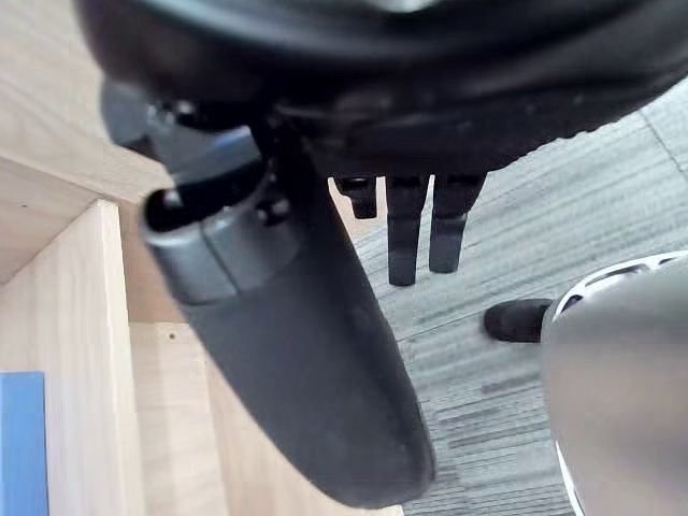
What's the distance from my viewpoint to pixel <38, 241> in cm? Leave out the unit.

32.3

So which is further, pixel <306, 335> or pixel <498, 309>?

pixel <498, 309>

Find the depth of pixel <391, 499>. Use cm. Leave out the unit.

9.0

Estimate, in the real 3D scene, the distance from pixel <56, 42> to pixel <306, 335>. Use cm. Leave out the unit.

27.1

how far away is pixel <38, 441> from pixel <391, 499>
Use cm. Leave out the unit.

37.9

What is the distance between the camera and pixel <56, 42> in cm? Leave out the unit.

19.8

Estimate the camera's range to pixel <602, 159>. Use cm. Leave out the unit.

53.1

